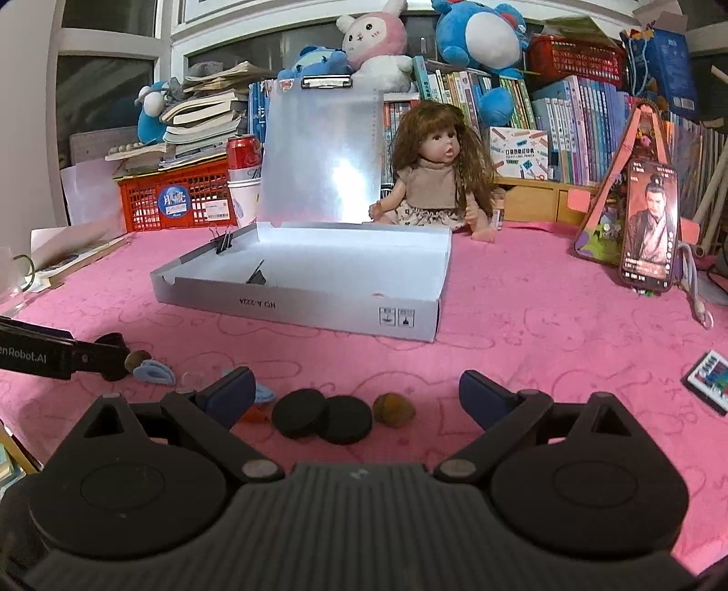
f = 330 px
**Question:** Can you estimate how far the surface at <414, 17> is from the surface at <211, 246> in mm? A rough figure will do.
**Answer:** approx 726 mm

**Question:** Straight-line distance, the surface at <281, 178> to the surface at <546, 92> in mm? A rough figure will do.
**Answer:** ~576 mm

**Question:** Tell me the distance between the camera and the surface at <480, 387>. Give it in mm. A rough figure will do.
**Answer:** Maybe 115 mm.

**Question:** What's the distance to the surface at <211, 246> from the camera position in mm? A rough figure will do.
**Answer:** It's 418 mm away.

**Question:** In this picture, how far from the camera is the surface at <440, 411> in mm? A rough figure will do.
**Answer:** Estimated at 188 mm.

